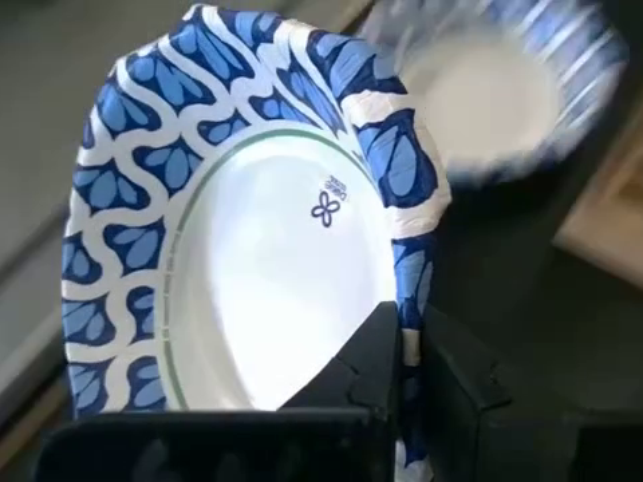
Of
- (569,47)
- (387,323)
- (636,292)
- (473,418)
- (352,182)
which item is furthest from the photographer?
(569,47)

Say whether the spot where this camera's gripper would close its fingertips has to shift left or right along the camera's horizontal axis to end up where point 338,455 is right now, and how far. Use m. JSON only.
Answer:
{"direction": "left", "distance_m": 0.020}

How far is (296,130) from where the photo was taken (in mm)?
153

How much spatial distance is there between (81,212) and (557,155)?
0.26m

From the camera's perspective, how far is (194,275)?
18.9cm

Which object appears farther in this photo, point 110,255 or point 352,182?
point 110,255

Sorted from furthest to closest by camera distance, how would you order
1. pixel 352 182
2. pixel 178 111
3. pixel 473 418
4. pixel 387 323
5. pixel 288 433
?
pixel 178 111
pixel 352 182
pixel 387 323
pixel 473 418
pixel 288 433

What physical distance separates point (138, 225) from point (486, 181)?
21.0 cm

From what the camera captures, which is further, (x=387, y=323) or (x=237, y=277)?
(x=237, y=277)

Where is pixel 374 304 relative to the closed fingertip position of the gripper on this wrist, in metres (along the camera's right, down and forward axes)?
(-0.004, 0.000, 0.029)

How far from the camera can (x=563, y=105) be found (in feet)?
0.89

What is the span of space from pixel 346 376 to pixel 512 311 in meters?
0.21

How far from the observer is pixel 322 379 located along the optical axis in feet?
0.22

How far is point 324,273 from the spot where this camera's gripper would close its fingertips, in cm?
4.8

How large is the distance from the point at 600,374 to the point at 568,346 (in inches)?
0.84

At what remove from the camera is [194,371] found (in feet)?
0.60

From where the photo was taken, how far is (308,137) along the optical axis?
0.15 m

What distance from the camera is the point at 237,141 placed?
0.17 meters

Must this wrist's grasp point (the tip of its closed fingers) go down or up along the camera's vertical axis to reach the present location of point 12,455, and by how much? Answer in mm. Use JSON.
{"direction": "down", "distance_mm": 114}

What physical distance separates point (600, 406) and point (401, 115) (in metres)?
0.21

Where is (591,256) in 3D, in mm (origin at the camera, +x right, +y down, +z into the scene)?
(164, 9, 247)

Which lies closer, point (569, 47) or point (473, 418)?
point (473, 418)

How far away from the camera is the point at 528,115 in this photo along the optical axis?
0.29 meters

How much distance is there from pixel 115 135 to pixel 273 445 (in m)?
0.17

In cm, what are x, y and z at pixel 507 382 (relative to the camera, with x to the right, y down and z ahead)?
(2.8, 2.1, 6.3)

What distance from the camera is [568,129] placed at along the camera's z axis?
0.824 feet

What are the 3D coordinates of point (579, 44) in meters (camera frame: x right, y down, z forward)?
(0.175, -0.134, 0.278)
